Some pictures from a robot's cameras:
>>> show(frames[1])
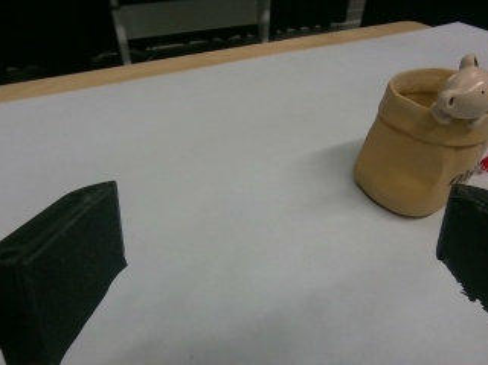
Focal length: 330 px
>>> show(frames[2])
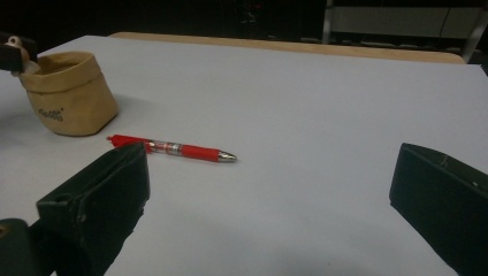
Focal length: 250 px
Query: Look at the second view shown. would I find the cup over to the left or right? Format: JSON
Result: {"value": "left"}
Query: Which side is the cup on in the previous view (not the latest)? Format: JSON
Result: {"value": "right"}
